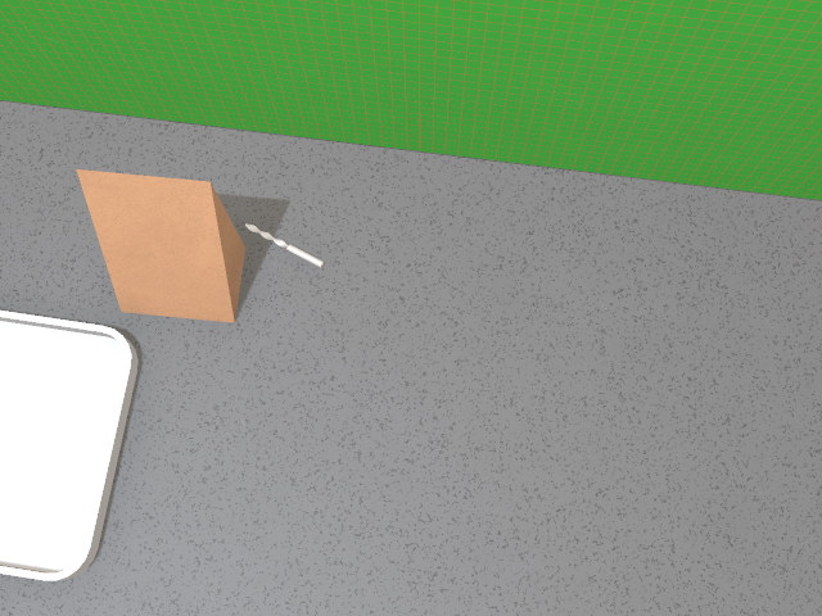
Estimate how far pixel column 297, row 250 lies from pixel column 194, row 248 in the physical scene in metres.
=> 0.12
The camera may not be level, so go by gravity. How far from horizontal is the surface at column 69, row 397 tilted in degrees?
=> 0
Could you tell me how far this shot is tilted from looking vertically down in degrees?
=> 14
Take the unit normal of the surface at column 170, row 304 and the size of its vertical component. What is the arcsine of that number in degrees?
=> 23
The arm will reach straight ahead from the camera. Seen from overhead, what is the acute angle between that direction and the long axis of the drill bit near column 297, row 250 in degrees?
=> 59
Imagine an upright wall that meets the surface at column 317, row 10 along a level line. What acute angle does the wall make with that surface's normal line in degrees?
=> 90
